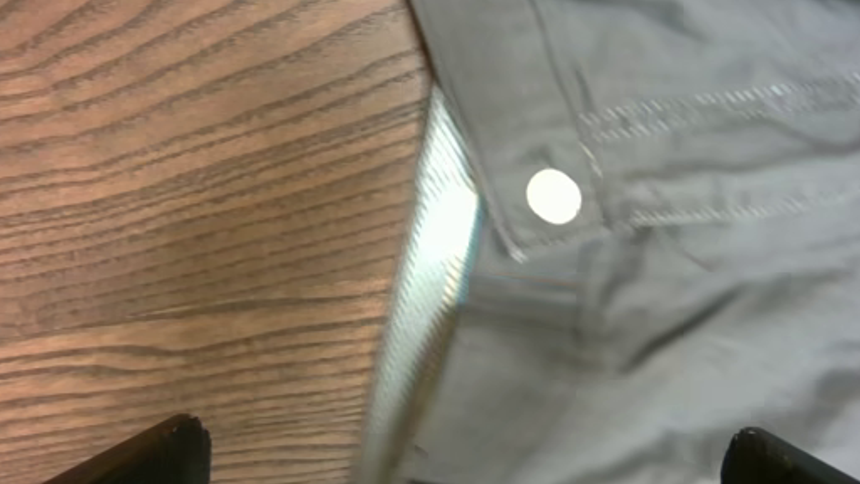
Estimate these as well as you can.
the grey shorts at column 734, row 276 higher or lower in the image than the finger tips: higher
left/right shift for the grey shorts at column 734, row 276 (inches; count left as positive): -4
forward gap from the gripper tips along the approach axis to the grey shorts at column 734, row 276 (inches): 4
